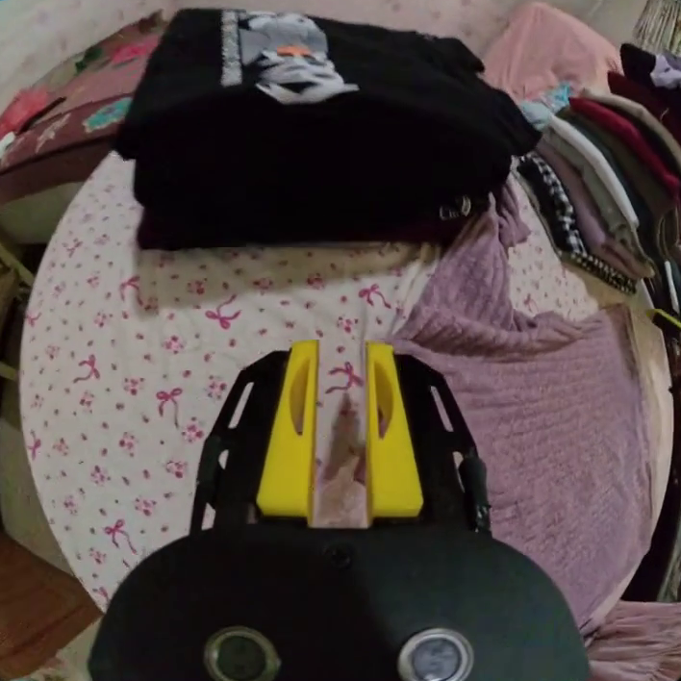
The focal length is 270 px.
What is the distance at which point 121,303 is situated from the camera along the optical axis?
8.60 inches

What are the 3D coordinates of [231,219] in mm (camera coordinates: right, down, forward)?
(-99, -110, 221)

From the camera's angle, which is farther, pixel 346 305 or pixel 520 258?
pixel 520 258

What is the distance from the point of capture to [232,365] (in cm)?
22.5

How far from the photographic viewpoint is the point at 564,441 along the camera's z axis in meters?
0.26

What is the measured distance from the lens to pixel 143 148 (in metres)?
0.13

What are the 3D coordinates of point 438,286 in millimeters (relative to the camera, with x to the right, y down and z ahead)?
(111, -62, 293)

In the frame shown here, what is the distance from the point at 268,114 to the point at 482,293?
26.8 cm

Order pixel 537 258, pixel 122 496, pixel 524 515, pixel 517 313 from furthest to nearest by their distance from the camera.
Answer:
pixel 537 258, pixel 517 313, pixel 524 515, pixel 122 496

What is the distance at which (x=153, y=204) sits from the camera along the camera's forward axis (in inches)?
6.93

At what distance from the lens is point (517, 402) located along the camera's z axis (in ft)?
0.86

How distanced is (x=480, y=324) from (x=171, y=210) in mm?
303

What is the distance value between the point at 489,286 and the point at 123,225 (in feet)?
1.43

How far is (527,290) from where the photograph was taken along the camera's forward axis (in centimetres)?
33.4

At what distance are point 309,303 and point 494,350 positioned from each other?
20.0 centimetres

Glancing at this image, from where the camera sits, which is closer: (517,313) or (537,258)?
(517,313)

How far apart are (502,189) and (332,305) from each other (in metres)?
0.32

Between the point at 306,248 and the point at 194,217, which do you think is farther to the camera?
the point at 306,248

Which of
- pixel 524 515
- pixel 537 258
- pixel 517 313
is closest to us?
pixel 524 515

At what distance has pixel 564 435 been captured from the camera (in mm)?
265

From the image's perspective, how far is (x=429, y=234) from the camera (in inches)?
11.49

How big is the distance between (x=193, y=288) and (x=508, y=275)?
360 millimetres

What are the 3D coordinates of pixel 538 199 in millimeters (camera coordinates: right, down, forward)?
(392, -284, 411)
